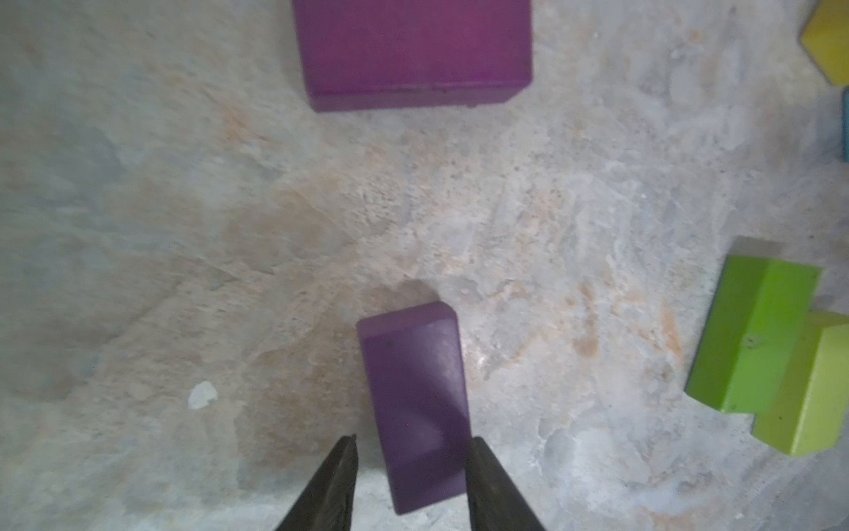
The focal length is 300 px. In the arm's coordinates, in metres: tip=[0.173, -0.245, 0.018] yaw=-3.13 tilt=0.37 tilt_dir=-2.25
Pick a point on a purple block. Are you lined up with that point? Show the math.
Purple block: at (417, 366)
Spot straight below the gripper: (412, 447)
Error right in the image ≈ -0.001 m
Error up in the image ≈ 0.029 m
Image right, in the arm's axes = (cos(yaw), sin(yaw)) = (cos(-3.13), sin(-3.13)) = (-1.000, -0.012)
Image up, in the arm's axes = (-sin(yaw), cos(yaw)) = (0.012, -1.000)
Move = error right × image right + error up × image up = -0.001 × (-1.000, -0.012) + 0.029 × (0.012, -1.000) = (0.001, -0.029) m
Target = tip + move = (0.173, -0.245) + (0.001, -0.029) = (0.174, -0.274) m
Length of the move = √(0.001² + (-0.029)²) = 0.029 m
Lined up (within 0.02 m)? 0.029 ≥ 0.02, so no
